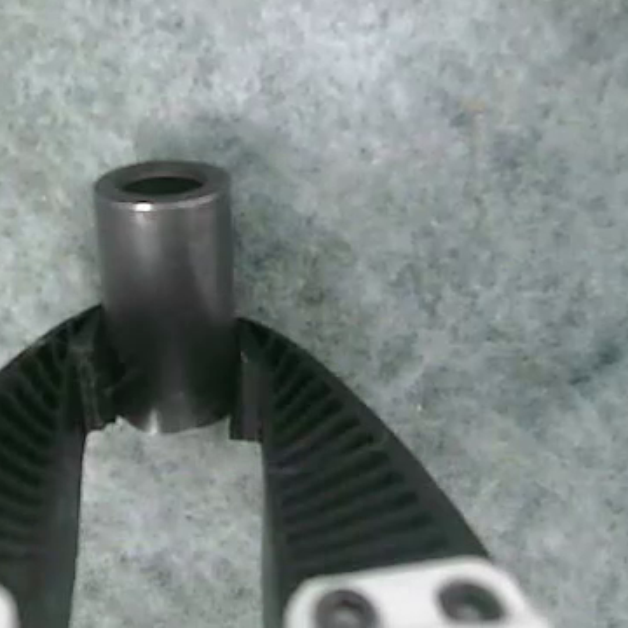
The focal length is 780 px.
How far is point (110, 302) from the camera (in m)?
0.11
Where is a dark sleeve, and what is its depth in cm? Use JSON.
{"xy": [161, 290], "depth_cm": 10.4}
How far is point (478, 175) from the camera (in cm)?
12.0
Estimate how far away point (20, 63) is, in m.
0.11
